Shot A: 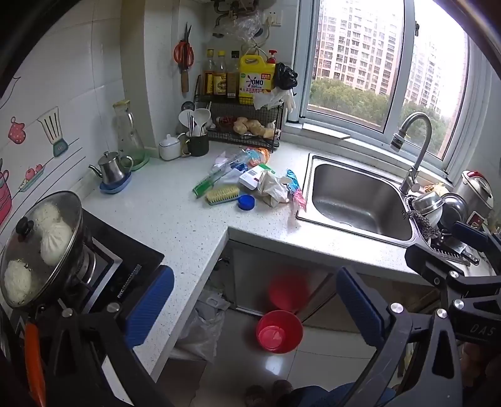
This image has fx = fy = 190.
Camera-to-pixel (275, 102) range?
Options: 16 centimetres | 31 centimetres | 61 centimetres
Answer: 61 centimetres
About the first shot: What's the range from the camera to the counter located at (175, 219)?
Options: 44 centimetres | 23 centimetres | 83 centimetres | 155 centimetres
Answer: 44 centimetres
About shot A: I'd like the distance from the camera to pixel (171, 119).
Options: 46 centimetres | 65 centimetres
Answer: 65 centimetres
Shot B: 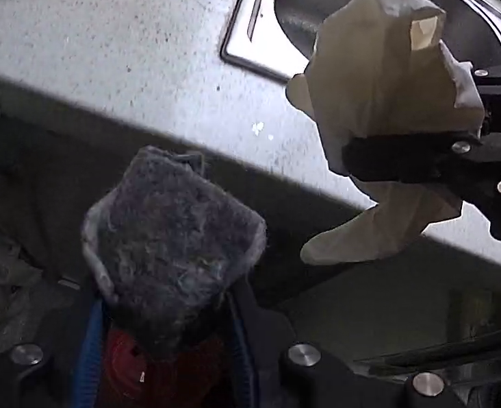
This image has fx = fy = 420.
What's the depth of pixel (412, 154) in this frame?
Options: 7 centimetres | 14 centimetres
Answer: 14 centimetres
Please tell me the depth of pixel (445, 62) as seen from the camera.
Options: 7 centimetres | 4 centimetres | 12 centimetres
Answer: 12 centimetres
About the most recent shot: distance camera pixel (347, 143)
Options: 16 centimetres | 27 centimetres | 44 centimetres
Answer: 16 centimetres
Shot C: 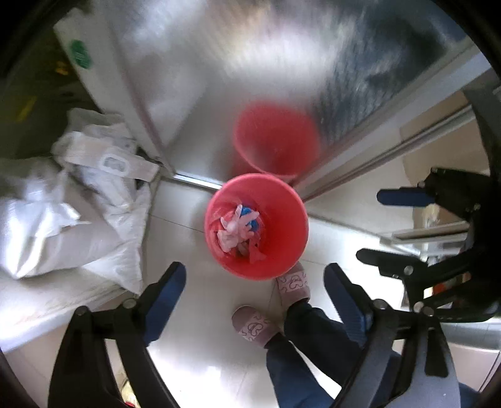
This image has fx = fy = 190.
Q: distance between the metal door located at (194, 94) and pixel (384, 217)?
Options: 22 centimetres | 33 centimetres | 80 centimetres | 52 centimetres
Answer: 52 centimetres
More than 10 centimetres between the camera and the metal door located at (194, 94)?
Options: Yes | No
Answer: Yes
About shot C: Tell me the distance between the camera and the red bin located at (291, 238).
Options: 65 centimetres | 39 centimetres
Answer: 39 centimetres
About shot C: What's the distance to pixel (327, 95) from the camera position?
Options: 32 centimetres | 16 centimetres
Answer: 16 centimetres
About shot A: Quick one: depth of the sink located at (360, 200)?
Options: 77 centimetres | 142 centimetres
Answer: 77 centimetres
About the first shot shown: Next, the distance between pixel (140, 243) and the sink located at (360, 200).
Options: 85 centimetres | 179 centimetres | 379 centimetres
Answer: 85 centimetres
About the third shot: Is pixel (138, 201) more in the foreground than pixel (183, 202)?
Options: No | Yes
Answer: Yes
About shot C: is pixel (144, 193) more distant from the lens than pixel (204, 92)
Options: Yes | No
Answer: Yes
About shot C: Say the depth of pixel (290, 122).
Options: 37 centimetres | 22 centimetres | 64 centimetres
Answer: 22 centimetres
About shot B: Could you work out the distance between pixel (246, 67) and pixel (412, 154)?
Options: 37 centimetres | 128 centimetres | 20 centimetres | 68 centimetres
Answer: 20 centimetres
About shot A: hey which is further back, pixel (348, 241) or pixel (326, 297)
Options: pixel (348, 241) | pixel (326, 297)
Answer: pixel (326, 297)
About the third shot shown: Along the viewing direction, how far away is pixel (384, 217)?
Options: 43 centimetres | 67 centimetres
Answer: 43 centimetres
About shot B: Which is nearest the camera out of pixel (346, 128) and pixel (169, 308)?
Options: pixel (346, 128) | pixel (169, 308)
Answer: pixel (169, 308)
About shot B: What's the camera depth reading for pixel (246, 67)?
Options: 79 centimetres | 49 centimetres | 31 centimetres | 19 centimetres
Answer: 31 centimetres
